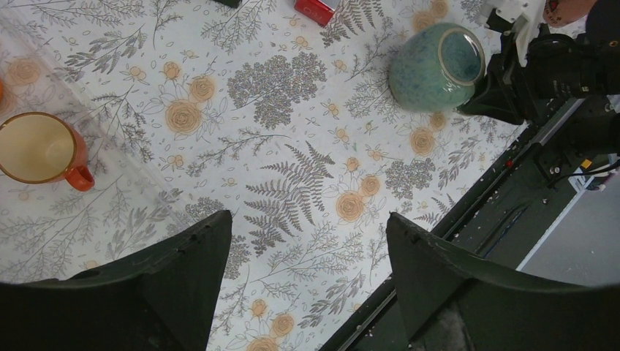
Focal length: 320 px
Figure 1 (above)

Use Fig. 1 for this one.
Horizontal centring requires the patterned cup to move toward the left.
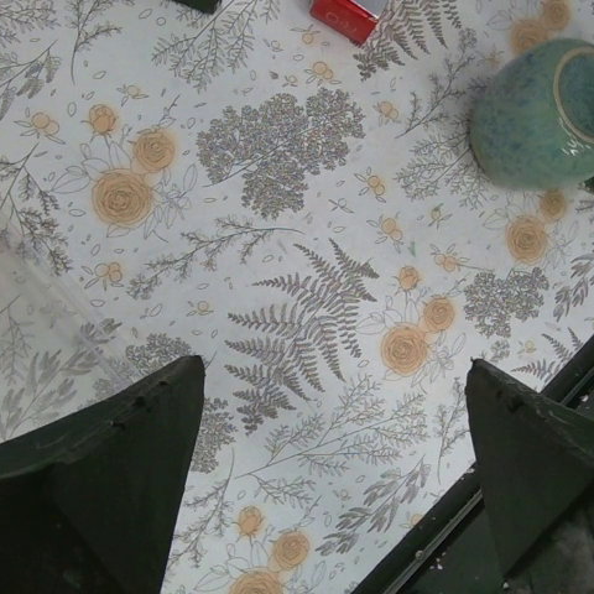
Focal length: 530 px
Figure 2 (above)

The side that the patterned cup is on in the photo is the right.
